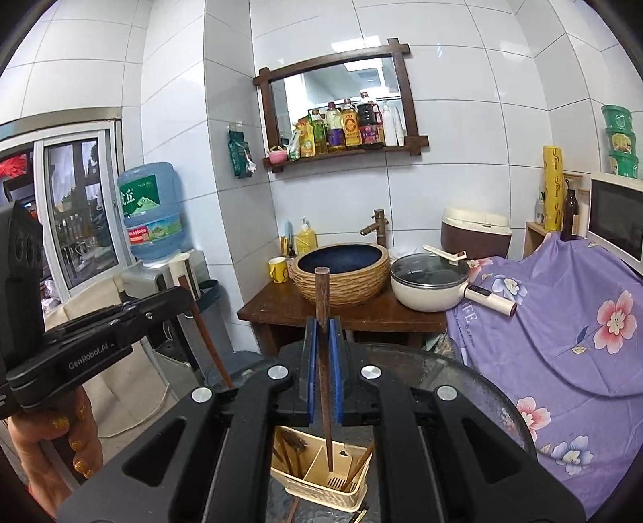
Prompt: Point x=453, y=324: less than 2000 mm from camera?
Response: Yes

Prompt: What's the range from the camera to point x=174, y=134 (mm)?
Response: 849

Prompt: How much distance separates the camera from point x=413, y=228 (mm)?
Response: 1093

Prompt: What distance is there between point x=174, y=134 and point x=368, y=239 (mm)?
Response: 1042

